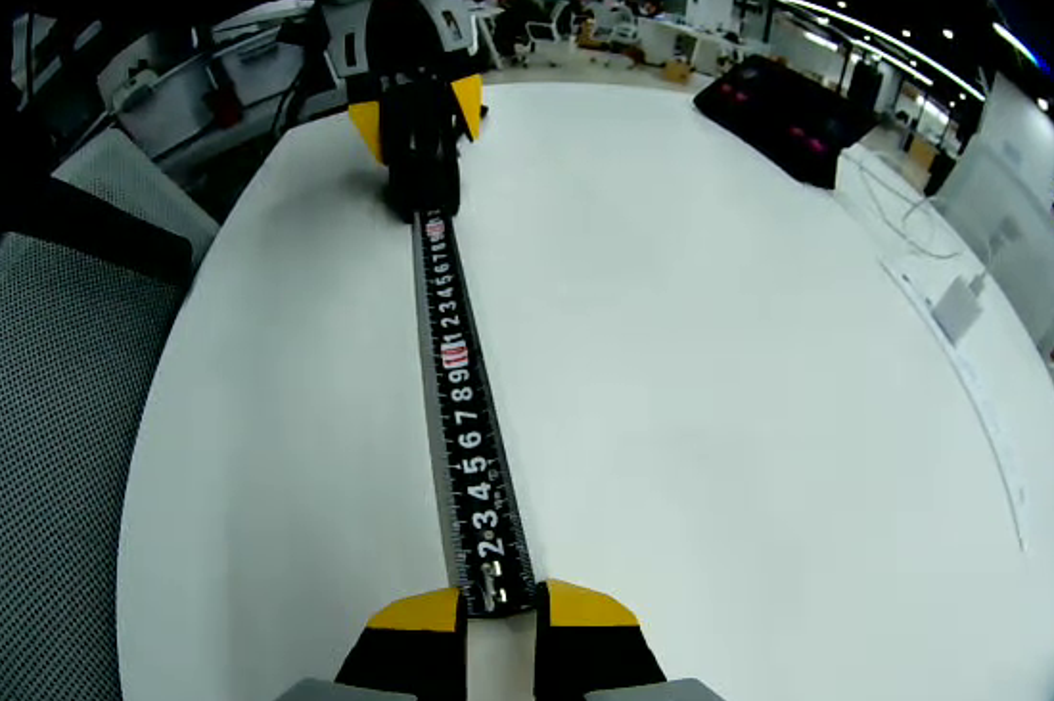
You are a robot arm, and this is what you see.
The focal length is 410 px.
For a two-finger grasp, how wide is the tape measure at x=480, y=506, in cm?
My estimate is 2.6 centimeters.
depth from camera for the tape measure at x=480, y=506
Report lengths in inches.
It's 5.2 inches away.
